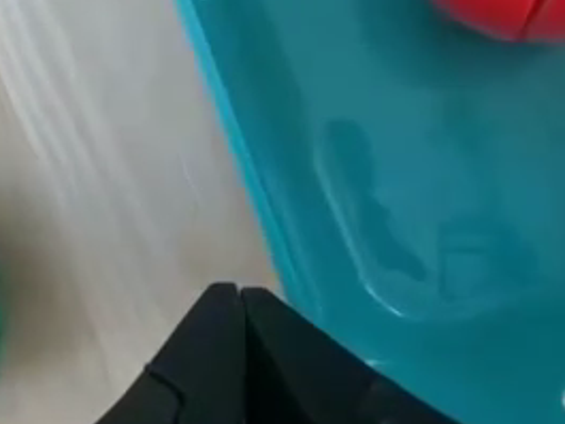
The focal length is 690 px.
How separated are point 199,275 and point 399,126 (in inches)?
2.22

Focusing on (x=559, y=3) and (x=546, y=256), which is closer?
(x=559, y=3)

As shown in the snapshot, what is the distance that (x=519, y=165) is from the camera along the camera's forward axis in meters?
0.159

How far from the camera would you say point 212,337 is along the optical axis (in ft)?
0.279

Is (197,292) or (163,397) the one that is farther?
(197,292)

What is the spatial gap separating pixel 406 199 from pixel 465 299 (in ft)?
0.084

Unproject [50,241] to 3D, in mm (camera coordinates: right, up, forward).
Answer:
(-56, -7, 160)

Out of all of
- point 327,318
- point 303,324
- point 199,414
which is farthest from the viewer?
point 327,318

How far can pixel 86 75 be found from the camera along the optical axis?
0.521 ft

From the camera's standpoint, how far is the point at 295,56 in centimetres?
15.8

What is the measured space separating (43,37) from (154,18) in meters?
0.027

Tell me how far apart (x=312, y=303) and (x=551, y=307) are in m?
0.052

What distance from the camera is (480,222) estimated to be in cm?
15.9

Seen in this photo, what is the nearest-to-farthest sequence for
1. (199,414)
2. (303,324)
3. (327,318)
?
(199,414) → (303,324) → (327,318)

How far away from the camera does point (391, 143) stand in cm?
15.8

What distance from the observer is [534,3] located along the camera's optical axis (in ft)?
0.364

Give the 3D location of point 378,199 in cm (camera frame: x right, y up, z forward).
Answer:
(2.1, 0.3, 15.9)

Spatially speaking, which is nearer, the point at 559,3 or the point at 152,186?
the point at 559,3

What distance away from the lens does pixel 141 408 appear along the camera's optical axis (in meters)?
0.066

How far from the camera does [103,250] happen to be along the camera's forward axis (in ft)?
0.526

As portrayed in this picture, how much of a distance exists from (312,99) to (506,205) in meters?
0.048

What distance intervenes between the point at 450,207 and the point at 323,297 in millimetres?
35

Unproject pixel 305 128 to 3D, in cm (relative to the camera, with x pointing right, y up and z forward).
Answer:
(0.5, 1.9, 15.8)
